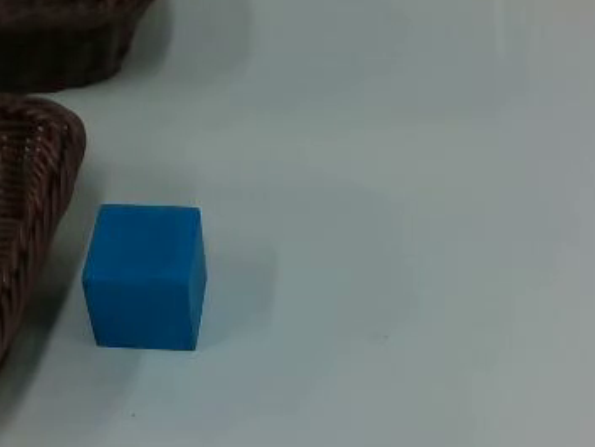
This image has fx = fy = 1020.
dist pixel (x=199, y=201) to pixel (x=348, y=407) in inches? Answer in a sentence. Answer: It comes to 6.2in.
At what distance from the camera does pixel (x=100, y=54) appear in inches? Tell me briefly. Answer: Around 24.0in.
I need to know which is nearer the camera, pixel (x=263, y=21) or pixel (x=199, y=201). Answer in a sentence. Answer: Pixel (x=199, y=201) is the nearer one.
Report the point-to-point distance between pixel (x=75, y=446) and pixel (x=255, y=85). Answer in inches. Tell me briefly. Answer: Just about 10.6in.
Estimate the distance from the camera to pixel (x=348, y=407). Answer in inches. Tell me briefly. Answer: Maybe 18.3in.
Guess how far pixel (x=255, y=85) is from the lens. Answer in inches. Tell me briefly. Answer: 24.9in from the camera.
